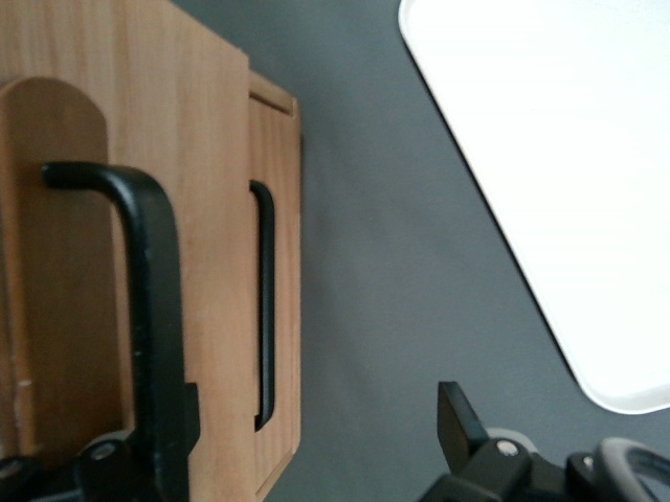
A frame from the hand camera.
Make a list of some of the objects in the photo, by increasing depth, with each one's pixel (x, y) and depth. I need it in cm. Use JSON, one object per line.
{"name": "wooden drawer cabinet", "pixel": [177, 104], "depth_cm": 16.6}
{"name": "white tray", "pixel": [558, 110], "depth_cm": 31.1}

